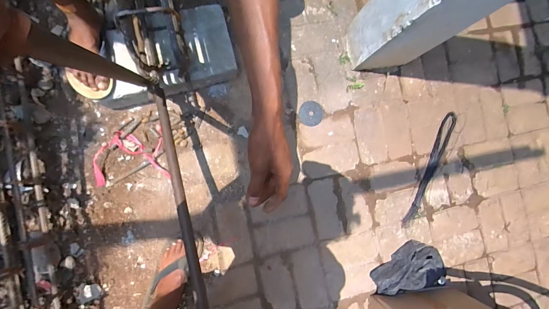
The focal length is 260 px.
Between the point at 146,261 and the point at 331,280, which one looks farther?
the point at 331,280

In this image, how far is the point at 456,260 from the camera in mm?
982

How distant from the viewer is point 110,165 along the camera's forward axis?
0.79 m

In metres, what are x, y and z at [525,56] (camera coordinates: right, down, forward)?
(1.062, -0.413, 1.082)

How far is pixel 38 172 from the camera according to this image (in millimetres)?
693

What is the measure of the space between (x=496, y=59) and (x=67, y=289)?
173.2cm

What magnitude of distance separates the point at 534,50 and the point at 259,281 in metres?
1.47

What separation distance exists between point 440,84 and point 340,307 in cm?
92.8

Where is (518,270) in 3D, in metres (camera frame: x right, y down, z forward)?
(0.988, 0.470, 1.034)

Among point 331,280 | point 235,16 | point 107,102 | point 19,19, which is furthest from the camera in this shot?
point 331,280

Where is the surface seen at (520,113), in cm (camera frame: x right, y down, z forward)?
(103.5, -17.0, 107.3)

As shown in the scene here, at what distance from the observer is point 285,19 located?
0.90m

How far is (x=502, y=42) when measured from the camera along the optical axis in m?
1.07

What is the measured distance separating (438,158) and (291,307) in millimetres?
775

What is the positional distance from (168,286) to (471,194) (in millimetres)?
1147

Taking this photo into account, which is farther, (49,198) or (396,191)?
(396,191)

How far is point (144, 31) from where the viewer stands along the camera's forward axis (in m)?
0.70

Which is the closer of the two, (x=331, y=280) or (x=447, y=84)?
(x=331, y=280)

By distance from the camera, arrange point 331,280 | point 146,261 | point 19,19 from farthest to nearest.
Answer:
1. point 331,280
2. point 146,261
3. point 19,19

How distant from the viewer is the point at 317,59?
92.0 cm

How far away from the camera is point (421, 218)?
961 millimetres

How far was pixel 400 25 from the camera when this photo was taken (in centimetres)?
65.2

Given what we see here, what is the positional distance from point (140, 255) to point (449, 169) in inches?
45.07
